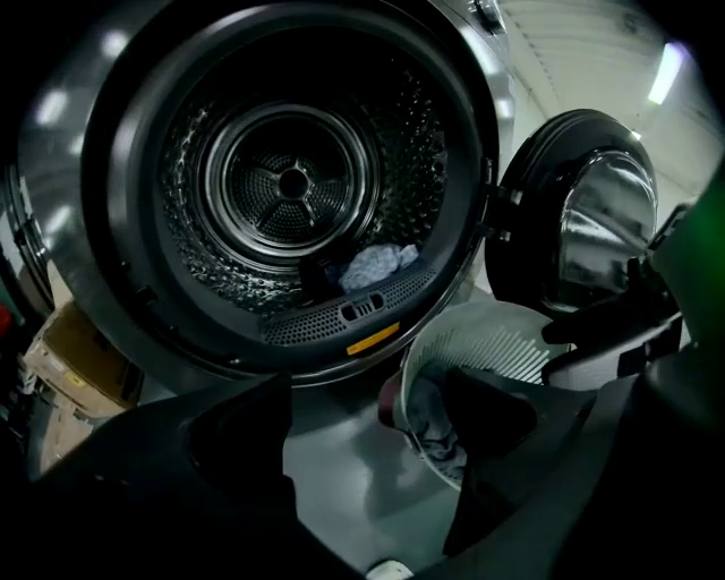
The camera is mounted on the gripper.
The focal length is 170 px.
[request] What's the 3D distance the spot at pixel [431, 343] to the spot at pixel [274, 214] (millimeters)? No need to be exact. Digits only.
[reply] 581
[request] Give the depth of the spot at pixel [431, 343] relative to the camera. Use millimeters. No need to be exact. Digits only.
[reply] 326
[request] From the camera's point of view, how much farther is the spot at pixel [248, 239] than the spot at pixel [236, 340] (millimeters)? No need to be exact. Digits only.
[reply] 321
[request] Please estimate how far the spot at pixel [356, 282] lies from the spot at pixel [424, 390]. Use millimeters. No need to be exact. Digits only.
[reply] 279
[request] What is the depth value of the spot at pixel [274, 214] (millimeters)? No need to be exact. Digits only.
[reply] 495
